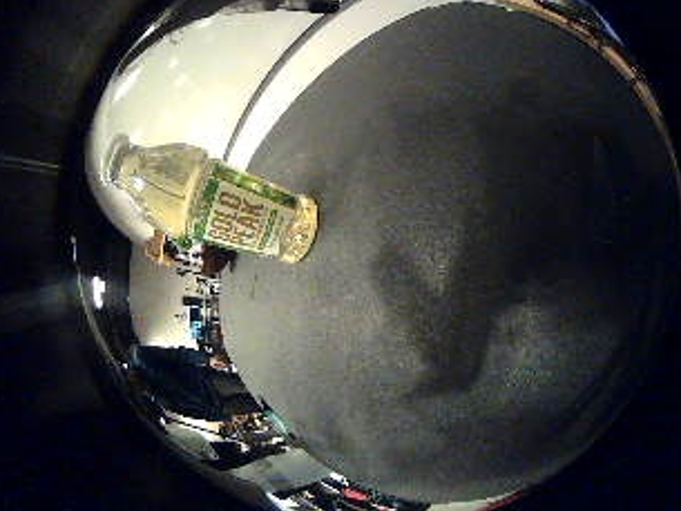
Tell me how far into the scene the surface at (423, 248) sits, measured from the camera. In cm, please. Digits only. 9.2
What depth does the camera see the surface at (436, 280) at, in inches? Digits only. 3.3
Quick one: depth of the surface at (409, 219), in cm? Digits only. 10.0
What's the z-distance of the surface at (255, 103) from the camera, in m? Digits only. 0.497
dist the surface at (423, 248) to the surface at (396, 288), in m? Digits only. 0.030
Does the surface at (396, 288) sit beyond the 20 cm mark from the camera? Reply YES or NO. NO
